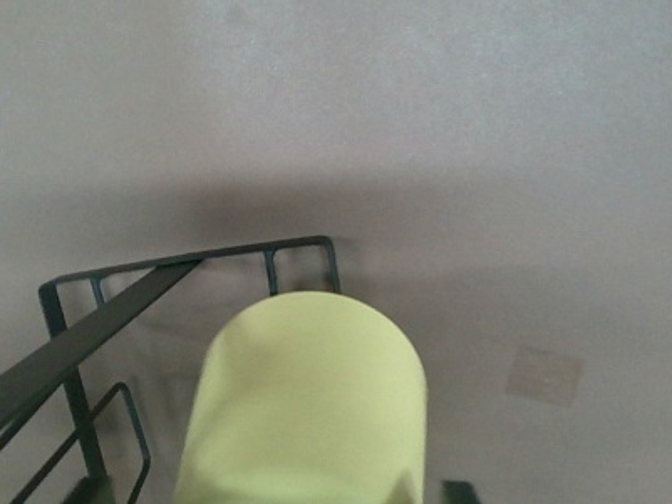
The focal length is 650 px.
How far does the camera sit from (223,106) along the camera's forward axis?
0.271m

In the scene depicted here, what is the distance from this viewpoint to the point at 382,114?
268 mm

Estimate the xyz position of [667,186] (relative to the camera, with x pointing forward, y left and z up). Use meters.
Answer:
(0.266, -0.135, 0.027)

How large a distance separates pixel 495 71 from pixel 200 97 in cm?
12.1

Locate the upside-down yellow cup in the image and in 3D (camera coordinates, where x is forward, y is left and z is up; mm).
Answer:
(300,451), at (141, 8, -44)

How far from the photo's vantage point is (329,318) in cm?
18.4

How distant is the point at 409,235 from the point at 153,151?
115 millimetres

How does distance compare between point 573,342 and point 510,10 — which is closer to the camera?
point 510,10

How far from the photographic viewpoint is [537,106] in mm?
263

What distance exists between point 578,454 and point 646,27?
183mm

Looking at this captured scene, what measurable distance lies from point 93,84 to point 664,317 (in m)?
0.262

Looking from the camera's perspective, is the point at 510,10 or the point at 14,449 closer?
the point at 510,10

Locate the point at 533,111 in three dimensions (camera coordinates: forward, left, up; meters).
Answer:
(0.263, -0.079, 0.057)

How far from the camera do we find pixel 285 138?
272 millimetres

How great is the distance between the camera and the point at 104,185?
28.1cm

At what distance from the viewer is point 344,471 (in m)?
0.139

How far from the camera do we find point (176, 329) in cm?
29.2

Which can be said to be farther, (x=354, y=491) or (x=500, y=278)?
(x=500, y=278)
